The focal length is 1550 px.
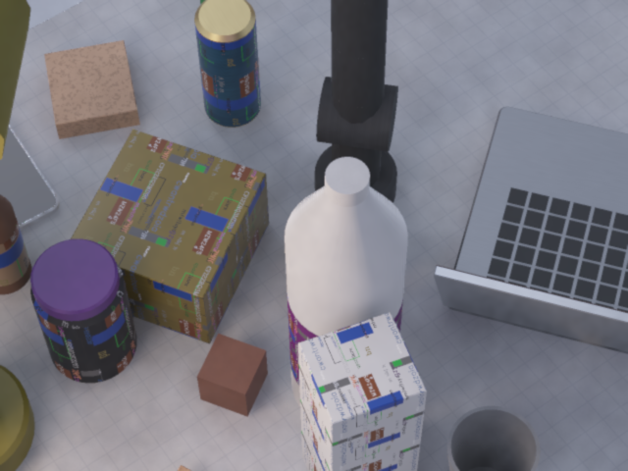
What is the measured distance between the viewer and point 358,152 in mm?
1313

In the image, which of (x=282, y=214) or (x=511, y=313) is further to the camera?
(x=282, y=214)

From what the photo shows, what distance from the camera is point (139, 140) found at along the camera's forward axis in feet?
4.380

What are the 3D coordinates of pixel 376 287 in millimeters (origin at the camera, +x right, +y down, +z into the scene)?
(44, 37, 1092)

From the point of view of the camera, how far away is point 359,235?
1063 mm

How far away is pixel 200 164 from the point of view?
1.322m

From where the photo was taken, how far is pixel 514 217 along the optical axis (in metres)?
1.373

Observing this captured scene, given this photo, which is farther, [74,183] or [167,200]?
[74,183]

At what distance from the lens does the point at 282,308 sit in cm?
134.2

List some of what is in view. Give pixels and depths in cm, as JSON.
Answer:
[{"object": "can", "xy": [229, 61], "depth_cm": 135.2}, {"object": "cube", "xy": [233, 375], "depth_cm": 126.1}]

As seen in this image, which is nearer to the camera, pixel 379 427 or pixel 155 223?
pixel 379 427

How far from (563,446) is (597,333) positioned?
0.348 feet

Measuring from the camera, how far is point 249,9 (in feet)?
4.406

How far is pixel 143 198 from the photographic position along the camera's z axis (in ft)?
4.279

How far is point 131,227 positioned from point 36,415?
6.91 inches

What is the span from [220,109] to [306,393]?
14.63 inches

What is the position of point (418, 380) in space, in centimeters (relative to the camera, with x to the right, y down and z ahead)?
(7.3, 10.1, 108.1)

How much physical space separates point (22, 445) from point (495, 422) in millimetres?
379
